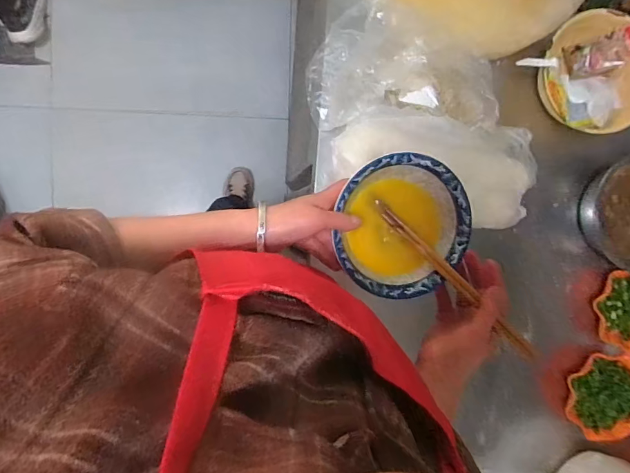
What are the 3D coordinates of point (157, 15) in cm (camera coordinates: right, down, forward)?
(-56.7, -79.3, 139.6)

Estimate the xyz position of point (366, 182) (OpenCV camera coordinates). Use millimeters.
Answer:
(54, -58, 441)

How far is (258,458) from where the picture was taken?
0.531 ft

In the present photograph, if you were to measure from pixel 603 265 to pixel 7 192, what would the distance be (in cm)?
164.7

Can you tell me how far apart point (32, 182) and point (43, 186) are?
4.1 cm

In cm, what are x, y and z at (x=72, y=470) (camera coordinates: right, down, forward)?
(-8.1, 7.8, 12.7)

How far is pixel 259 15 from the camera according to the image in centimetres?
141.8

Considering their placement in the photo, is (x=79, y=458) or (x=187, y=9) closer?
(x=79, y=458)

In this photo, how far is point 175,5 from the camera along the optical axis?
4.554 ft

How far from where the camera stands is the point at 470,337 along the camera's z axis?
0.432 m

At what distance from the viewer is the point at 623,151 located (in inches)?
30.95

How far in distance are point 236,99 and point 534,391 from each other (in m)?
1.355

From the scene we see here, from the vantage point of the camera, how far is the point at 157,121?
133.5 centimetres

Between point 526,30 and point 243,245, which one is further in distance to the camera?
point 526,30

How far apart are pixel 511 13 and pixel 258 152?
896 mm

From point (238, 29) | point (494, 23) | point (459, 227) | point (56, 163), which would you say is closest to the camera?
point (459, 227)

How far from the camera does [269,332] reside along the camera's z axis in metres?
0.229

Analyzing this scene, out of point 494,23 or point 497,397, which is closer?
point 494,23

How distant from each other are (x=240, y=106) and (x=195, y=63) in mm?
230

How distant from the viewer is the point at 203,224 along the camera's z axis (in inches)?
14.22

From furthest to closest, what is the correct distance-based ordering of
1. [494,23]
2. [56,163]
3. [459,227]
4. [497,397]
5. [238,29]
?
1. [238,29]
2. [56,163]
3. [497,397]
4. [494,23]
5. [459,227]

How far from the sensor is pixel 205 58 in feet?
4.913

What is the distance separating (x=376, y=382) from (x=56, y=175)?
4.693 ft
